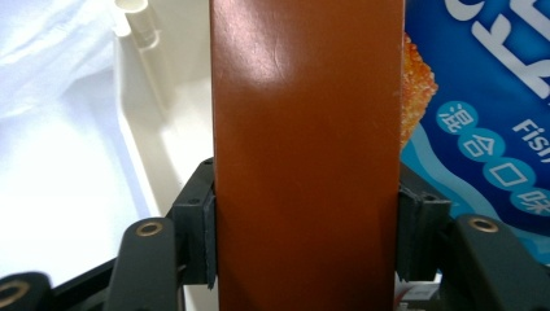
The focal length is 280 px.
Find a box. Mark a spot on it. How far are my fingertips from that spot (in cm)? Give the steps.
Where the fingertips would meet: pixel (296, 172), depth ~ 11.2 cm
Box: pixel (305, 148), depth ~ 7.4 cm
Forward = object depth - fingertip depth = 7.4 - 11.2 = -3.8 cm
Right of the fingertips ~ -0.1 cm
Down from the fingertips ~ -0.8 cm
Total distance = sqrt(forward**2 + right**2 + down**2) = sqrt((-3.8)**2 + (-0.1)**2 + (-0.8)**2) = 3.9 cm
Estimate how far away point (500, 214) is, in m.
0.128
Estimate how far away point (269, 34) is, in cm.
7.1
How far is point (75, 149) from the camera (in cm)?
19.2
